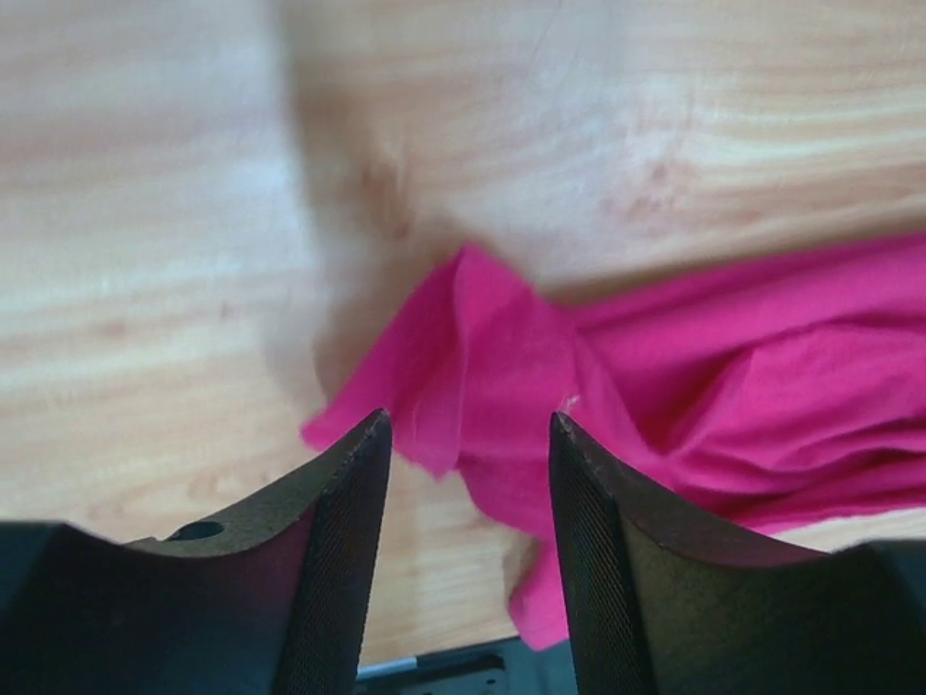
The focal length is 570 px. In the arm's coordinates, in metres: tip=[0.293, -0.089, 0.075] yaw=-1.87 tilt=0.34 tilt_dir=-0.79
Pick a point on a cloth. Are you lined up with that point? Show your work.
Cloth: at (760, 384)
Where the gripper would land: (452, 358)
Gap right in the picture: about 0.127 m
Gap up in the picture: about -0.036 m
Picture right, in the arm's axes = (cos(yaw), sin(yaw)) = (cos(-1.87), sin(-1.87)) = (-0.295, -0.956)
Picture up, in the arm's axes = (-sin(yaw), cos(yaw)) = (0.956, -0.295)
Move = gap right * picture right + gap up * picture up = 0.127 * (-0.295, -0.956) + (-0.036) * (0.956, -0.295) = (-0.072, -0.111) m
New position = tip + move = (0.293, -0.089) + (-0.072, -0.111) = (0.221, -0.200) m
Length of the move = sqrt((-0.072)^2 + (-0.111)^2) = 0.132 m
Lined up (within 0.02 m)? 0.132 >= 0.02, so no
